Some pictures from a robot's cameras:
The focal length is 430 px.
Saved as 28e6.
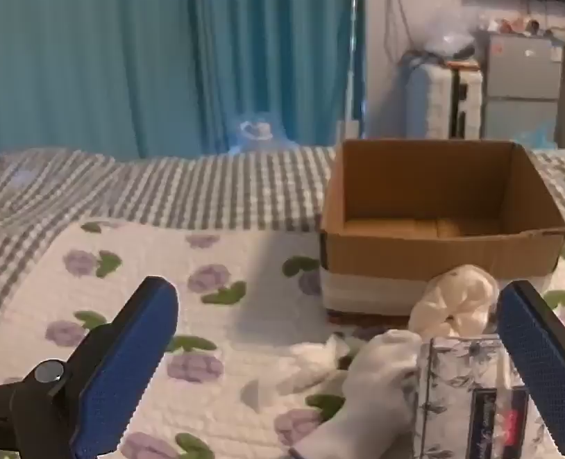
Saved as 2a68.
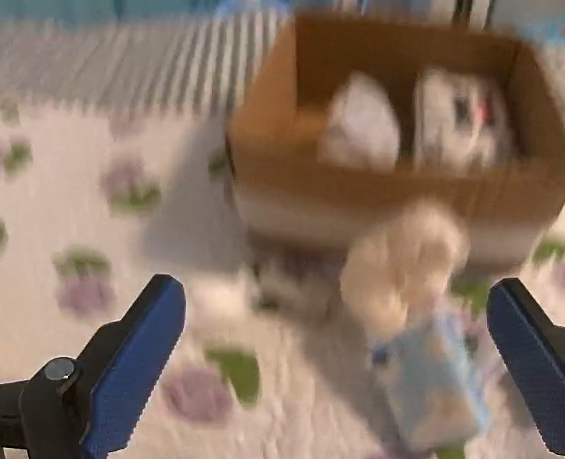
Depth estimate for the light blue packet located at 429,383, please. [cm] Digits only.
20.3

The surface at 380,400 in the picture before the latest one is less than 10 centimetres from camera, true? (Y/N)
N.

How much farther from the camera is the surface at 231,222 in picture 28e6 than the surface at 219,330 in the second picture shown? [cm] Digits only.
27.7

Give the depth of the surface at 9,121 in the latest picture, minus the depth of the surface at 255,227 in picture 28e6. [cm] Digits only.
-14.6

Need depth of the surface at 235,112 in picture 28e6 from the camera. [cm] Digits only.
225.2

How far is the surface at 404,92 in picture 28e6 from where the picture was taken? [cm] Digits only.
204.6

